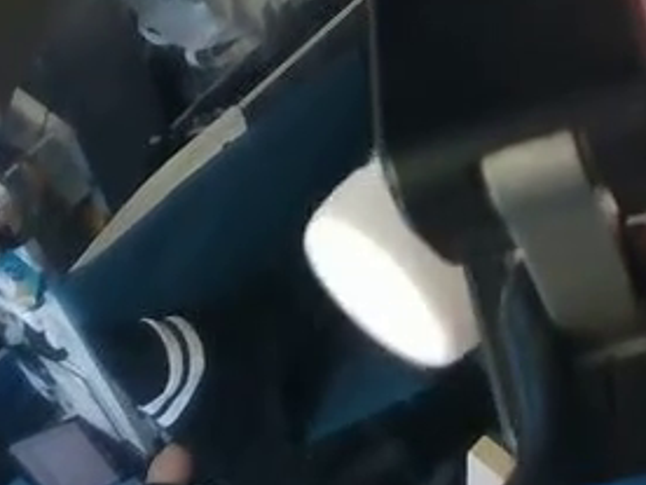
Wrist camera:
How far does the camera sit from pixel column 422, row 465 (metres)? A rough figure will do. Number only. 2.7
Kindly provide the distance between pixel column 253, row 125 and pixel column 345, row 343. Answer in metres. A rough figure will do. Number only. 0.3
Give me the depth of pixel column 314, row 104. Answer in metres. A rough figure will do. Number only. 2.1
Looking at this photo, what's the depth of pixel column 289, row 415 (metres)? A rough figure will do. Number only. 2.1
